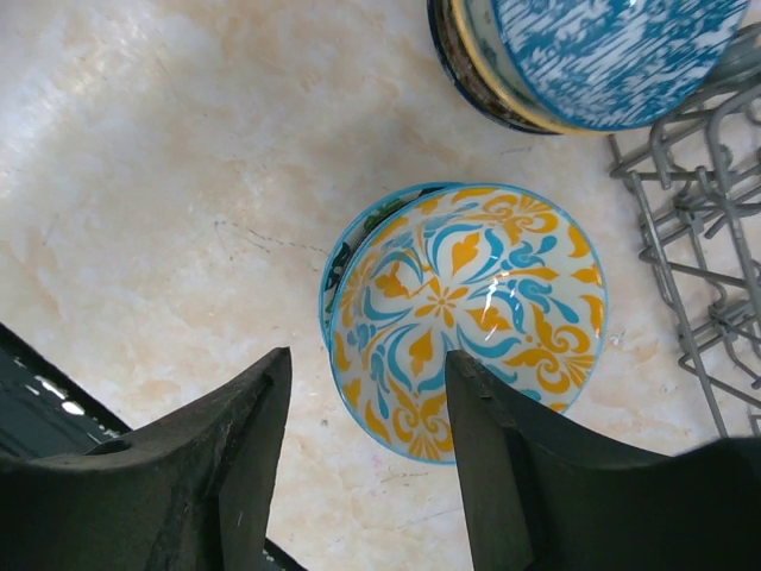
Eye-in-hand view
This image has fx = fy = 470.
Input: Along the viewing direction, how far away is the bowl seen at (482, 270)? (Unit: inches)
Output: Approx. 9.0 inches.
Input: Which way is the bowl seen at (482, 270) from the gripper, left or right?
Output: Right.
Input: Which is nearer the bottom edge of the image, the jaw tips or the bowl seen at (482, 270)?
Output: The jaw tips.
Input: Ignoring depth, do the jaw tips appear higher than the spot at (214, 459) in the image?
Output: Yes.
